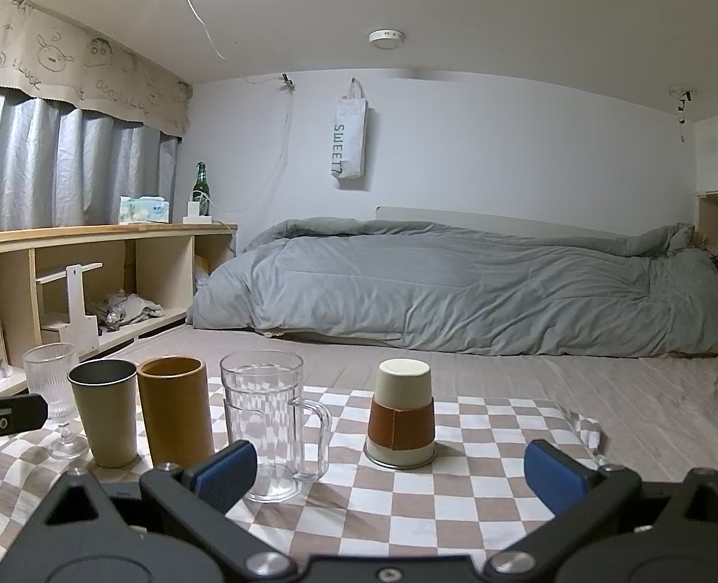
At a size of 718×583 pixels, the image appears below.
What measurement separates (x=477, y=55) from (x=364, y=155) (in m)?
0.55

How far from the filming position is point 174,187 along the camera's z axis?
1.64 metres

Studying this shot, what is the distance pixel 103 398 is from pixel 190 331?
2.751 ft

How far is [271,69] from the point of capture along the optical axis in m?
1.48

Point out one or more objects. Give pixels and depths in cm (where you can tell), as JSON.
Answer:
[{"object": "mug", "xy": [267, 428], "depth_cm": 33.5}, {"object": "bed", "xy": [469, 293], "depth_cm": 117.8}, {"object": "checkered cloth", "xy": [441, 512], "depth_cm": 32.6}, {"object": "low shelf", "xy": [76, 265]}, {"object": "brown sleeve", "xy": [400, 414], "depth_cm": 40.4}]

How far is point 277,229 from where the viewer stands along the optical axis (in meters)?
1.46

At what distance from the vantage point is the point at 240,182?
159.5cm

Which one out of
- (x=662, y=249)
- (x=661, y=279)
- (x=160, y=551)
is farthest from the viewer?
(x=662, y=249)

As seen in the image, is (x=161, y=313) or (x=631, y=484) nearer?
(x=631, y=484)

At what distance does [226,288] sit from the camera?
3.948ft

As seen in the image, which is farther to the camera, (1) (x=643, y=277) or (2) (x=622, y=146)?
(2) (x=622, y=146)

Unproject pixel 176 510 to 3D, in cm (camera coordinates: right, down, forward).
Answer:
(-3.6, 4.1, 6.7)

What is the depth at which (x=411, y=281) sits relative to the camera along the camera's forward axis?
120.8 centimetres

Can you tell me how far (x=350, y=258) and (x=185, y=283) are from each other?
21.70 inches

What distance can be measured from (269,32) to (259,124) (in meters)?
0.45

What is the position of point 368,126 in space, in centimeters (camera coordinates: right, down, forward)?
(2.6, -62.7, 150.0)

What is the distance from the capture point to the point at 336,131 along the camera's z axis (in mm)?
1421

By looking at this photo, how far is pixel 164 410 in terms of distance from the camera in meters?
0.33
